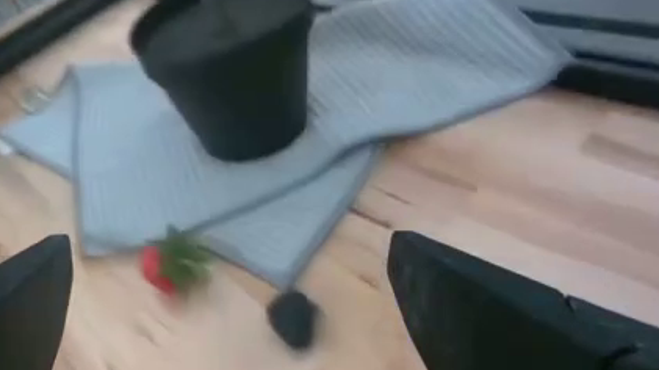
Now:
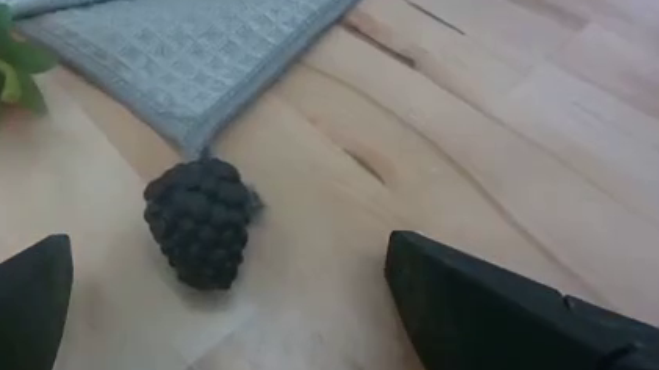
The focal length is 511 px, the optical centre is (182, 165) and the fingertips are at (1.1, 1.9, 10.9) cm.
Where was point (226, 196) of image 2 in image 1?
[301, 306]
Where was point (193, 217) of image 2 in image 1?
[288, 318]
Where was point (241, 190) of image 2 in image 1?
[308, 303]
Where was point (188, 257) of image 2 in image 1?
[289, 335]
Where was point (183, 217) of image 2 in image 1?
[284, 319]
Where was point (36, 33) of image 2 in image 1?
[196, 240]
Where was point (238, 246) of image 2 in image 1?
[310, 327]
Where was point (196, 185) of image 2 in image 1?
[287, 304]
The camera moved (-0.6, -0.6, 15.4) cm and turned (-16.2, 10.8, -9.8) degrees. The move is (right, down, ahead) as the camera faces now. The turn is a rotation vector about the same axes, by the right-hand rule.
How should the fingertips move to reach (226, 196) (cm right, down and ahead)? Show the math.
Match in image 1: (301, 306)
Lens distortion: small
With the camera's turn undone = (301, 306) rotated by (16.2, -10.8, 9.8) degrees = (188, 166)
Parallax in x = 188 - 226 = -38 px
Pixels from centre = 188 - 182 = 6 px
Depth = (focal length * move right - pixels from centre * move ahead) / parallax = (511 * (-0.6) - 6 * 15.4) / (-38) = (-306.6 - 92.4) / (-38) = -399 / (-38) = 10.5 cm
Right of the camera = (x - centre x) * depth / focal length = (226 - 182) * 10.5 / 511 = 0.9 cm
Down from the camera = (y - centre y) * depth / focal length = (196 - 165) * 10.5 / 511 = 0.6 cm
From the fingertips = (right, down, depth) - fingertips = (0.9, 0.6, 10.5) - (1.1, 1.9, 10.9) = (-0.2, -1.3, -0.4) cm
Would closing now pinch that exact spot? maybe
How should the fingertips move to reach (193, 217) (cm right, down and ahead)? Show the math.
Match in image 1: (288, 318)
Lens distortion: small
With the camera's turn undone = (288, 318) rotated by (16.2, -10.8, 9.8) degrees = (174, 175)
Parallax in y = 175 - 217 = -42 px
Pixels from centre = 175 - 165 = 10 px
Depth = (focal length * move down - pixels from centre * move ahead) / parallax = (511 * (-0.6) - 10 * 15.4) / (-42) = (-306.6 - 154) / (-42) = -460.6 / (-42) = 11.0 cm
Right of the camera = (x - centre x) * depth / focal length = (193 - 182) * 11.0 / 511 = 0.2 cm
Down from the camera = (y - centre y) * depth / focal length = (217 - 165) * 11.0 / 511 = 1.1 cm
From the fingertips = (right, down, depth) - fingertips = (0.2, 1.1, 11.0) - (1.1, 1.9, 10.9) = (-0.9, -0.8, 0.1) cm
Would closing now pinch that exact spot? yes
